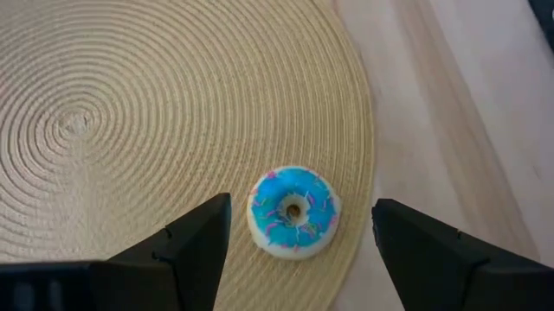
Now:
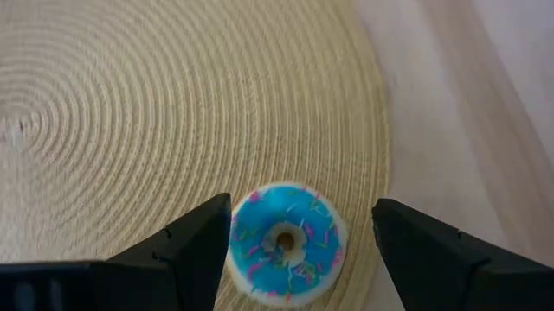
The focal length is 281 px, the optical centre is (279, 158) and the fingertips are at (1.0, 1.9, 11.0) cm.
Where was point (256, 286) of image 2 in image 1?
[272, 240]
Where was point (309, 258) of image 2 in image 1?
[312, 220]
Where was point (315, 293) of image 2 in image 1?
[316, 247]
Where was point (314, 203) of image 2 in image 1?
[316, 180]
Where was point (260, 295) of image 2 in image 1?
[275, 247]
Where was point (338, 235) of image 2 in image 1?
[333, 204]
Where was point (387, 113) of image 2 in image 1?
[372, 116]
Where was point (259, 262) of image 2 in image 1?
[274, 222]
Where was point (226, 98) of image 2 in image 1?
[247, 102]
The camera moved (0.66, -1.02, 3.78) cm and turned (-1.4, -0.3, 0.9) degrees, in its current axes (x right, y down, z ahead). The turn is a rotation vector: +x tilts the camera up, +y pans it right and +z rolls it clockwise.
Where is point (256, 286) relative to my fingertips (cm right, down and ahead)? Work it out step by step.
Same point in image 1: (272, 240)
Lens distortion: small
With the camera's turn undone = (272, 240) rotated by (1.4, 0.3, -0.9) degrees = (275, 233)
Disparity in y = 233 - 286 = -53 px
Pixels from centre = 233 - 158 = 75 px
Depth = (focal length × move down - pixels from centre × move ahead) / disparity = (281 × (-1.02) - 75 × 3.78) / (-53) = (-286.62 - 283.5) / (-53) = -570.12 / (-53) = 10.8 cm
Right of the camera = (x - centre x) × depth / focal length = (256 - 279) × 10.8 / 281 = -0.9 cm
Down from the camera = (y - centre y) × depth / focal length = (286 - 158) × 10.8 / 281 = 4.9 cm
Offset = (right, down, depth) - fingertips = (-0.9, 4.9, 10.8) - (1.0, 1.9, 11.0) = (-1.9, 3.0, -0.2) cm
If I closed now, would that point be between the fingertips? no
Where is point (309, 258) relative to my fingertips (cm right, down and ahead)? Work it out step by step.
Same point in image 1: (312, 220)
Lens distortion: small
With the camera's turn undone = (312, 220) rotated by (1.4, 0.3, -0.9) degrees = (314, 212)
Disparity in y = 212 - 258 = -46 px
Pixels from centre = 212 - 158 = 54 px
Depth = (focal length × move down - pixels from centre × move ahead) / disparity = (281 × (-1.02) - 54 × 3.78) / (-46) = (-286.62 - 204.12) / (-46) = -490.74 / (-46) = 10.7 cm
Right of the camera = (x - centre x) × depth / focal length = (309 - 279) × 10.7 / 281 = 1.1 cm
Down from the camera = (y - centre y) × depth / focal length = (258 - 158) × 10.7 / 281 = 3.8 cm
Offset = (right, down, depth) - fingertips = (1.1, 3.8, 10.7) - (1.0, 1.9, 11.0) = (0.1, 1.9, -0.3) cm
If I closed now, would that point be between the fingertips? maybe
